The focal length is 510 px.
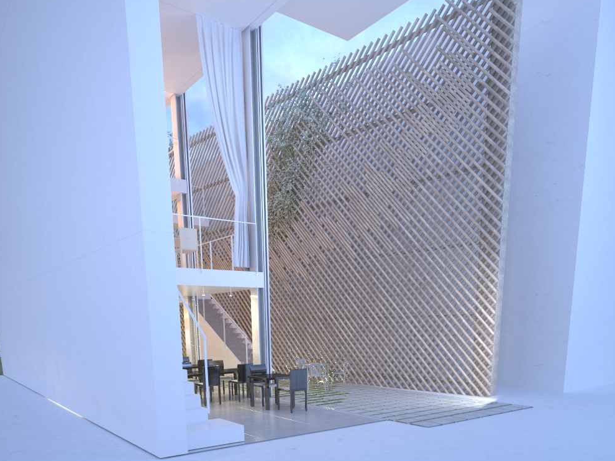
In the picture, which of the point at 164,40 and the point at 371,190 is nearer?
the point at 164,40

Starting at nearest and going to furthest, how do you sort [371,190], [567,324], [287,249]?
[567,324] < [371,190] < [287,249]

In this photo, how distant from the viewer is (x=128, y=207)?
342 centimetres

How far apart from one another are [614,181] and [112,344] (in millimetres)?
5970

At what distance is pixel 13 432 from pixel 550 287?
5.86m

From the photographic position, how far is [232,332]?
8.94 metres

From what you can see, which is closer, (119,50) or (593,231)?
(119,50)

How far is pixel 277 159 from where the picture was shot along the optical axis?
28.2 feet

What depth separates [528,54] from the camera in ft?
23.2

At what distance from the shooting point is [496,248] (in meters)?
5.85

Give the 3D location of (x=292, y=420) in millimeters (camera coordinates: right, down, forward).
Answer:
(-127, 1559, 4207)

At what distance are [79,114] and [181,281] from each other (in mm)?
1687

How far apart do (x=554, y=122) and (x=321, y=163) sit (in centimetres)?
287

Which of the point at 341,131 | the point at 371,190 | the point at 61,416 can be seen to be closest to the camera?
the point at 61,416

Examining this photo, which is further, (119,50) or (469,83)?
(469,83)

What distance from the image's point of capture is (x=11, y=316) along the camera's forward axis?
25.0 ft

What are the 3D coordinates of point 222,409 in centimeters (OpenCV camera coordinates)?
(-85, 168, 484)

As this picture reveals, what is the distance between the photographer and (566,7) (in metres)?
6.82

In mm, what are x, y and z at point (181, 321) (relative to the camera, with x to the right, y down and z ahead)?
(-2581, 1755, 10597)

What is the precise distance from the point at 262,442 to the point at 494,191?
385 cm

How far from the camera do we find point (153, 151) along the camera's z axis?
3.35 metres

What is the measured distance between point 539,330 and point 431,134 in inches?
103

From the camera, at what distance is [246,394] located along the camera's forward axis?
5691 mm
